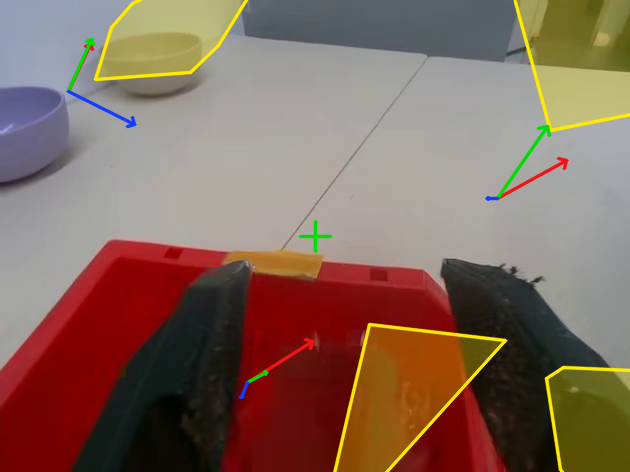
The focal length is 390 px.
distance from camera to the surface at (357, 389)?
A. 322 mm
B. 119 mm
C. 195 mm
C.
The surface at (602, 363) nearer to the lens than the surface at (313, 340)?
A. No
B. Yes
B.
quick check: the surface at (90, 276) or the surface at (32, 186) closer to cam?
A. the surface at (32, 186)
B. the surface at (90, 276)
B.
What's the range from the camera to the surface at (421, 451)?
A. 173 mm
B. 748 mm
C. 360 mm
A.
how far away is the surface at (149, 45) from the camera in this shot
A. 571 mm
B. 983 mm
A.
